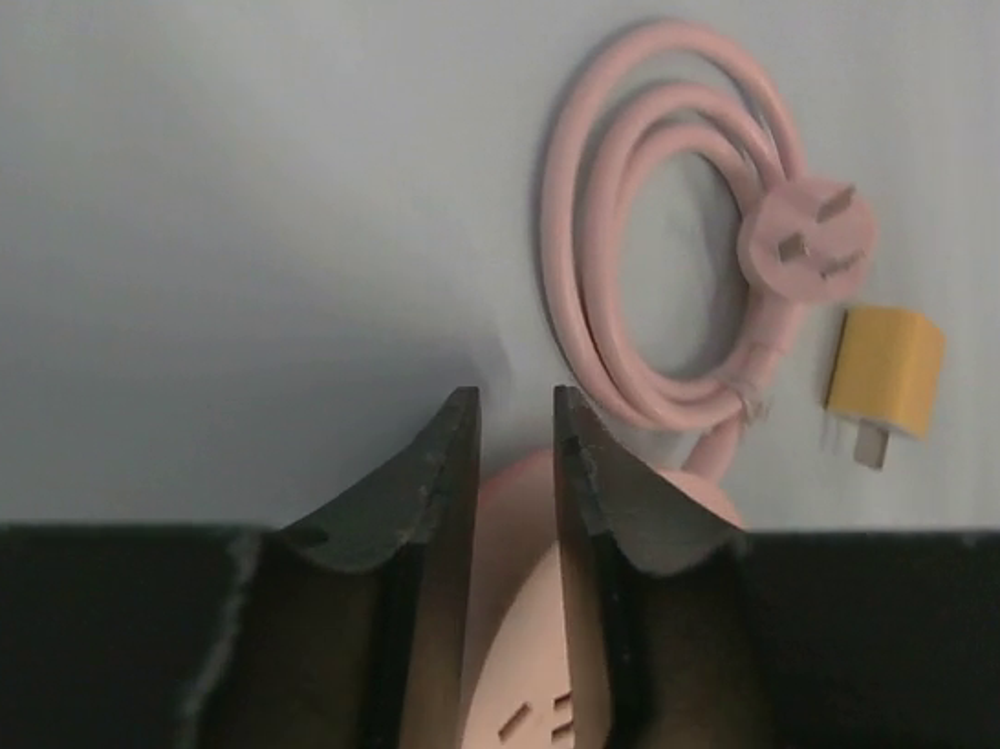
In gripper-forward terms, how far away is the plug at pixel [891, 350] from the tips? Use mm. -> 72 mm.
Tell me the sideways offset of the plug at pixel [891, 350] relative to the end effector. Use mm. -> Maybe 135 mm to the right.
